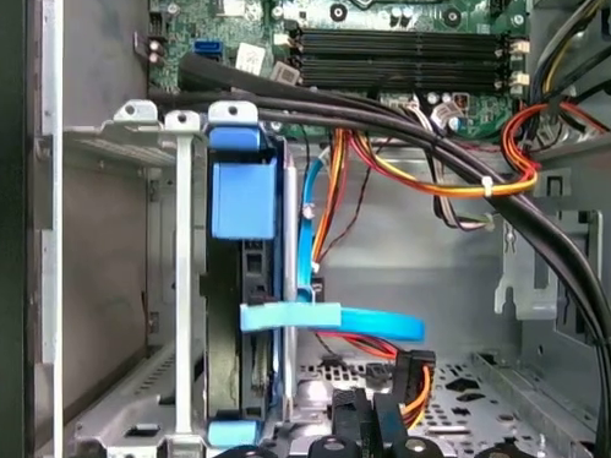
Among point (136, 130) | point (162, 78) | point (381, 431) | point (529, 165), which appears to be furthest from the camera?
point (162, 78)

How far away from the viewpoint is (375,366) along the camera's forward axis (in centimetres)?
30.2

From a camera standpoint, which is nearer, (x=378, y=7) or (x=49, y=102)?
(x=49, y=102)

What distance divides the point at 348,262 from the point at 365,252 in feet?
0.04

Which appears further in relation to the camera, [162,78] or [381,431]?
[162,78]

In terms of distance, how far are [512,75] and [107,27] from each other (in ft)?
0.77

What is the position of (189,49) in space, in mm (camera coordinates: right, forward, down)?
(-74, 311, -115)

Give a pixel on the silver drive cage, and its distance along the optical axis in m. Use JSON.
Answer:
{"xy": [184, 288], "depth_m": 0.178}

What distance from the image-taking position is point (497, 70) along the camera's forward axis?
302 mm

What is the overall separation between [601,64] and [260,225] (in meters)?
0.28

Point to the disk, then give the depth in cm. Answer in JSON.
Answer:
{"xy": [233, 312], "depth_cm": 17.9}

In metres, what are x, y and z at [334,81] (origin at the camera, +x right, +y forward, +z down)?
(0.019, 0.303, -0.093)

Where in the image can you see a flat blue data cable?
(337, 319)

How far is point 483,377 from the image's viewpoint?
29.4 cm

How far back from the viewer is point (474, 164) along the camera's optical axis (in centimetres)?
24.2

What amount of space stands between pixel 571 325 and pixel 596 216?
0.12 m

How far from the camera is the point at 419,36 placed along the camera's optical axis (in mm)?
303

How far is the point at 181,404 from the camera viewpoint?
0.589 feet

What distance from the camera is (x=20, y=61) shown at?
157 millimetres

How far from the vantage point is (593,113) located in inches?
12.45
